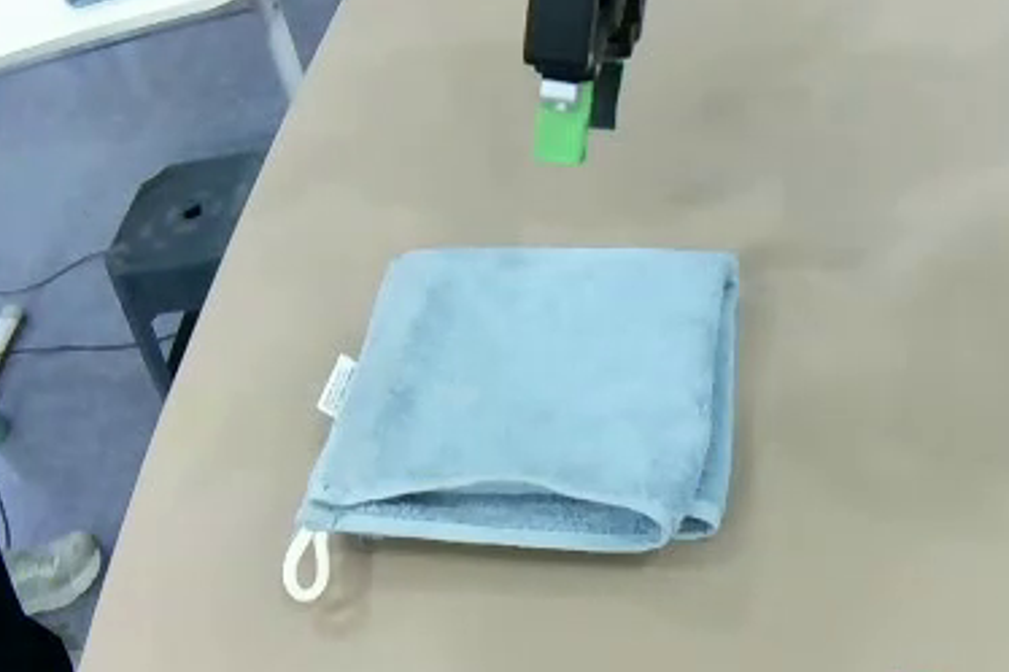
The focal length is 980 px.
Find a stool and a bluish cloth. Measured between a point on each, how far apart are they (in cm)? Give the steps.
Stool: pixel (168, 249), depth ≈ 133.4 cm
Bluish cloth: pixel (540, 400), depth ≈ 46.4 cm
Offset across the image ≈ 67.4 cm
Depth offset = 133.4 − 46.4 = 87.0 cm
Straight-line distance = √(offset across the image² + depth offset²) = √(67.4² + 87.0²) = 110.1 cm
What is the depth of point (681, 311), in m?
0.489
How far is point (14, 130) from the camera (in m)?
2.481
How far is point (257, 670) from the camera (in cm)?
39.6
